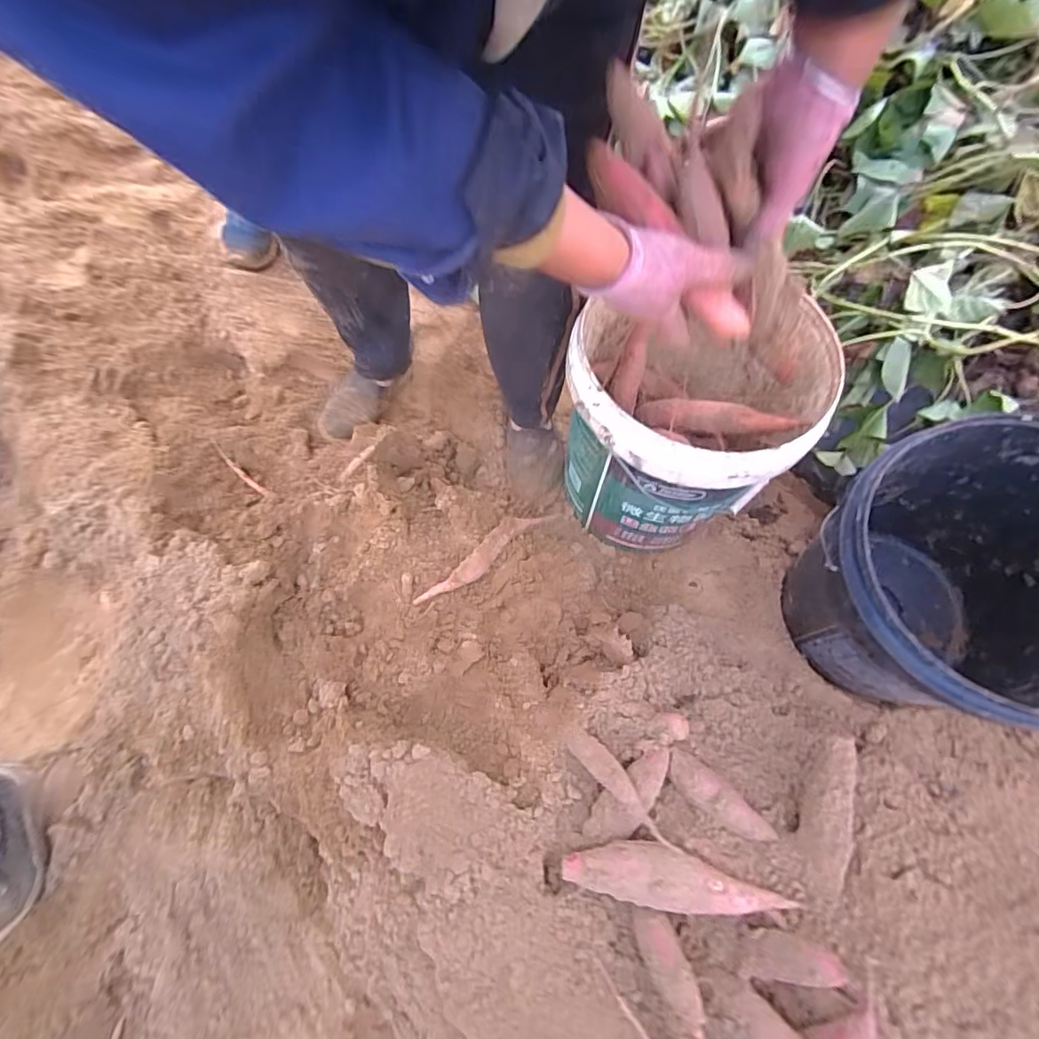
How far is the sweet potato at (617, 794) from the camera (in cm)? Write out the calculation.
Endpoints: (585, 732), (586, 844)
Actual span ≈ 13.0 cm
Apparent span = sqrt((586 - 585)^2 + (844 - 732)^2) = 112 px
Focal length ≈ 510 px
Depth = focal length * actual span / apparent span = 510 * 13.0 / 112 = 59.2 cm
